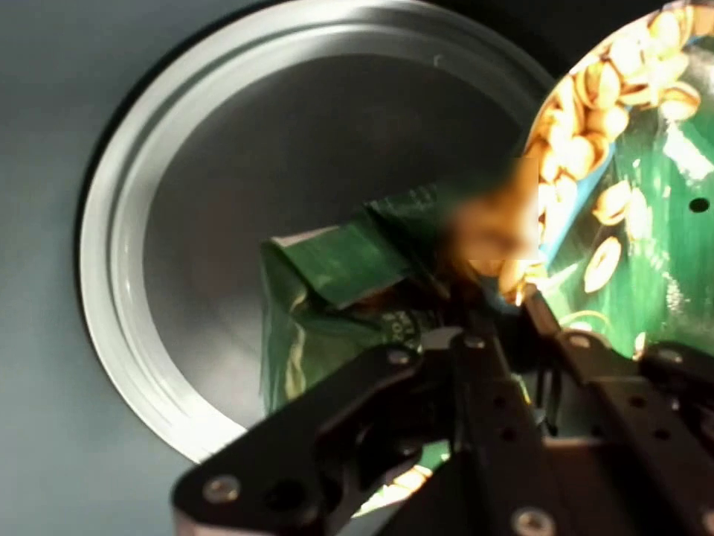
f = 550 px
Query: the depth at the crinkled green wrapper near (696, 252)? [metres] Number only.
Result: 0.17
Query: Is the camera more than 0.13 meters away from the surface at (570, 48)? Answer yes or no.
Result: yes
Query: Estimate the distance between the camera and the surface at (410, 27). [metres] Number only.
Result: 0.20
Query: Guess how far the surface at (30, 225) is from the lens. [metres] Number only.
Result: 0.20
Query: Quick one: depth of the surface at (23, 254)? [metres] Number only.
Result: 0.20
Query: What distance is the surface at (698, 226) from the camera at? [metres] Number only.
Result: 0.16
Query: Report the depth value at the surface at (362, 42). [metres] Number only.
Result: 0.20
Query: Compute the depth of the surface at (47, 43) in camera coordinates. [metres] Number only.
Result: 0.17
